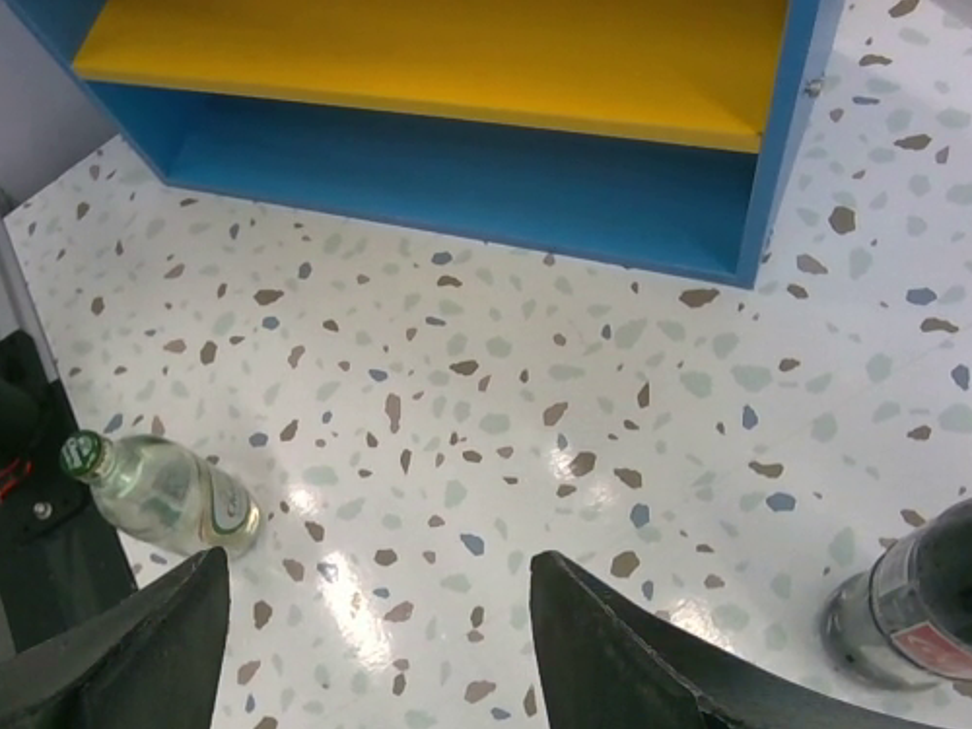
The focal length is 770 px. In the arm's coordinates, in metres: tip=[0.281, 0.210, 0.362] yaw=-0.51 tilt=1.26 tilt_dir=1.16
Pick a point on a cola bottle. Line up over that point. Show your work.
Cola bottle: pixel (906, 624)
Going straight down, the gripper lands at: (558, 704)
Offset right in the picture ≈ 0.148 m
Offset up in the picture ≈ 0.014 m
Picture right, in the arm's axes = (cos(yaw), sin(yaw)) = (cos(-0.51), sin(-0.51)) = (0.873, -0.488)
Picture up, in the arm's axes = (-sin(yaw), cos(yaw)) = (0.488, 0.873)
Move = offset right × picture right + offset up × picture up = 0.148 × (0.873, -0.488) + 0.014 × (0.488, 0.873) = (0.136, -0.060) m
Goal = tip + move = (0.281, 0.210) + (0.136, -0.060) = (0.417, 0.150) m
Distance to move = √(0.136² + (-0.060)²) = 0.149 m
Lined up to begin with (within 0.02 m)? 0.149 ≥ 0.02, so no
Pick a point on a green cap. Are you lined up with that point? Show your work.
Green cap: pixel (82, 453)
Going straight down, the gripper lands at: (558, 704)
Offset right in the picture ≈ -0.227 m
Offset up in the picture ≈ 0.124 m
Picture right, in the arm's axes = (cos(yaw), sin(yaw)) = (cos(-0.51), sin(-0.51)) = (0.873, -0.488)
Picture up, in the arm's axes = (-sin(yaw), cos(yaw)) = (0.488, 0.873)
Move = offset right × picture right + offset up × picture up = -0.227 × (0.873, -0.488) + 0.124 × (0.488, 0.873) = (-0.138, 0.219) m
Goal = tip + move = (0.281, 0.210) + (-0.138, 0.219) = (0.143, 0.429) m
Distance to move = √((-0.138)² + 0.219²) = 0.259 m
Lined up (within 0.02 m)? 0.259 ≥ 0.02, so no
